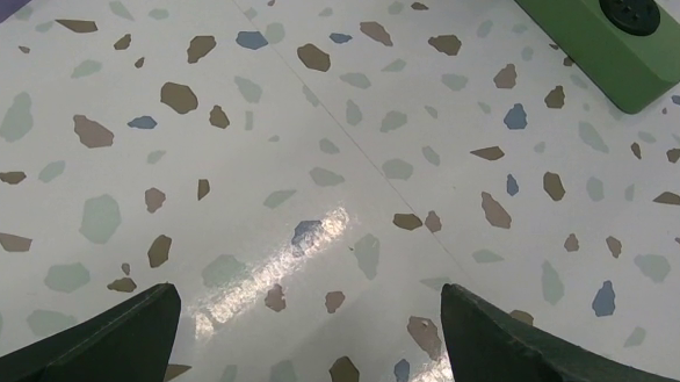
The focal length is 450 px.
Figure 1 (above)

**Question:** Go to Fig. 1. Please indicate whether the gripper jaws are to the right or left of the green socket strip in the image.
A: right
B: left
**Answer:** B

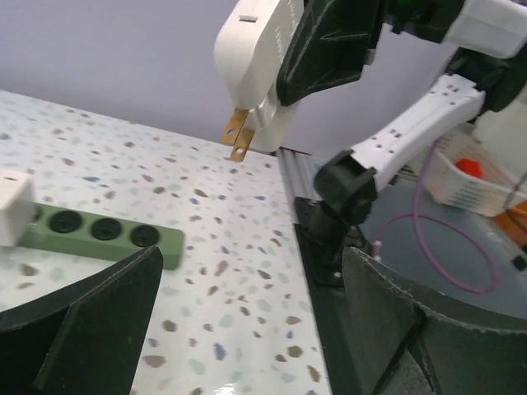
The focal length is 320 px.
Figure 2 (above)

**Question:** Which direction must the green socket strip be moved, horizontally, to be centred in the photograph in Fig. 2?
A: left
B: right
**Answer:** B

